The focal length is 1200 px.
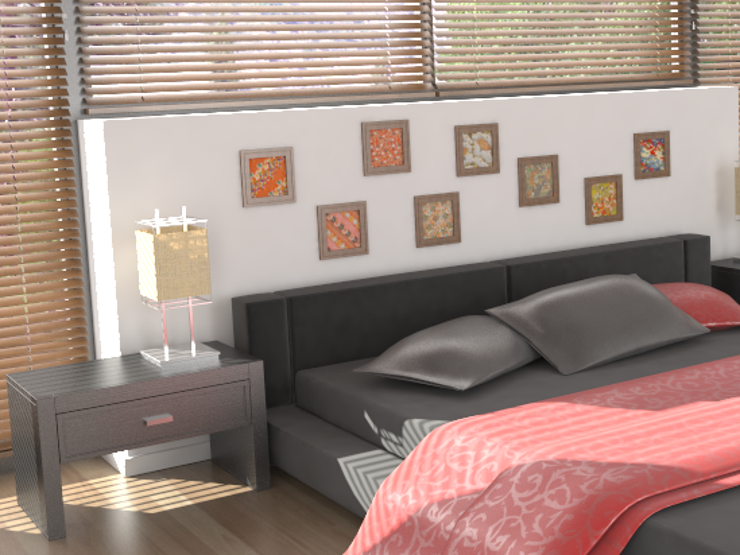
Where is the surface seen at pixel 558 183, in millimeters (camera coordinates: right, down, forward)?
(777, -385, 4868)

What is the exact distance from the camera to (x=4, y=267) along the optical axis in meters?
4.17

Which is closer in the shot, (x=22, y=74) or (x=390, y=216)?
(x=22, y=74)

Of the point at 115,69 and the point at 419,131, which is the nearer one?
the point at 115,69

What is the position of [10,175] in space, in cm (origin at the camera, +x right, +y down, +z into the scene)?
(-121, -35, 414)

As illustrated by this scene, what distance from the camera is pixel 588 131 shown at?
194 inches

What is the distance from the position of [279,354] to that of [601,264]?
1436 millimetres

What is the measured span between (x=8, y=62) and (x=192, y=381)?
1.28m

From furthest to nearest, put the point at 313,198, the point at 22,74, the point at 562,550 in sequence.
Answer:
the point at 313,198, the point at 22,74, the point at 562,550

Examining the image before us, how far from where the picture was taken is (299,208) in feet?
14.2

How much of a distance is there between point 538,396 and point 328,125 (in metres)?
1.33

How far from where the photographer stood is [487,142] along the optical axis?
4.69m

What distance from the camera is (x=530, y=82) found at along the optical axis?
200 inches

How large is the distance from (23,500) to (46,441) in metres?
0.40

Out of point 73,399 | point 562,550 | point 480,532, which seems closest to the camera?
point 562,550

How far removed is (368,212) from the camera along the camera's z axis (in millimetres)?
4477

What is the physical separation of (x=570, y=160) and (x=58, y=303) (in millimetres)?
2094

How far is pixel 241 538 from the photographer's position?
3518 mm

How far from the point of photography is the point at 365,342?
4322 mm

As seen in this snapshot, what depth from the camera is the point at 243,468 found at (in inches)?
157

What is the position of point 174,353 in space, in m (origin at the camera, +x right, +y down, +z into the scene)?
(-0.63, 0.24, 3.94)

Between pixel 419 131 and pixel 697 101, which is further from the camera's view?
pixel 697 101

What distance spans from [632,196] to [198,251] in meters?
2.09
